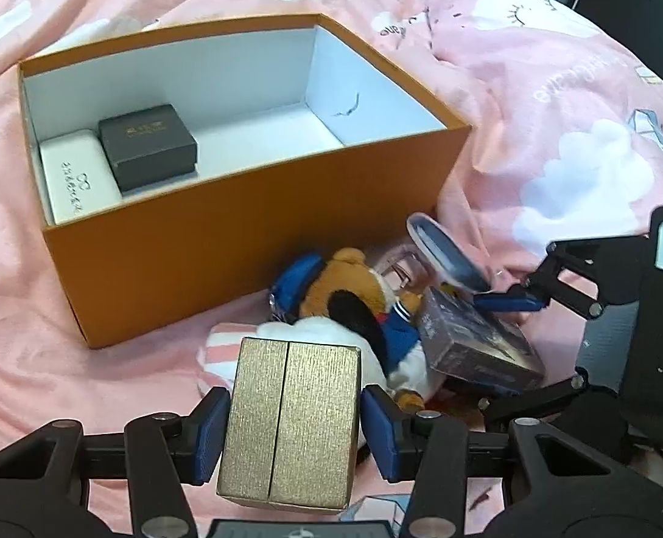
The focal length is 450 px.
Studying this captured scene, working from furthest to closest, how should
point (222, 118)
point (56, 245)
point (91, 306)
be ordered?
point (222, 118), point (91, 306), point (56, 245)

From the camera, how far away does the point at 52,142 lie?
310 millimetres

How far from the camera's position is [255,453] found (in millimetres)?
124

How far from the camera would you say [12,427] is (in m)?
0.200

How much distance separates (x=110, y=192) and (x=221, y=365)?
0.160m

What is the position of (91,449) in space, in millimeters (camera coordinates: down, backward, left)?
(39, -83, 52)

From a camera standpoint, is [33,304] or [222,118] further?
[222,118]

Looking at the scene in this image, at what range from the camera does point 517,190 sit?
0.336 meters

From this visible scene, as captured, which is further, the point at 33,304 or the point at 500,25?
the point at 500,25

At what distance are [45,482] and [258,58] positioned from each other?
14.82 inches

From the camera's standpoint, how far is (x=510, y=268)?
347 mm

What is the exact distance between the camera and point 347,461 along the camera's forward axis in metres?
0.123

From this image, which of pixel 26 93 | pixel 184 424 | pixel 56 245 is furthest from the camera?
pixel 26 93

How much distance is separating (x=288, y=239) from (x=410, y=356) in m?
0.103

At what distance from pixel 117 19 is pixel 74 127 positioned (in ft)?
0.705

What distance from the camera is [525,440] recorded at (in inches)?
3.35

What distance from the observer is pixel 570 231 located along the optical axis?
321 mm

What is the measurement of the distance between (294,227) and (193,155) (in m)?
0.132

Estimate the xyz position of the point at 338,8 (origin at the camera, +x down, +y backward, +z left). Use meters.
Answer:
(-0.429, -0.659, -0.017)

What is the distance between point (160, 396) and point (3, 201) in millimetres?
199

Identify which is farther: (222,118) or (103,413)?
(222,118)

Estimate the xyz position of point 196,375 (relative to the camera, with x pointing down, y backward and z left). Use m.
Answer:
(0.065, -0.264, 0.082)

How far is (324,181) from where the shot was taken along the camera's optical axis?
259mm
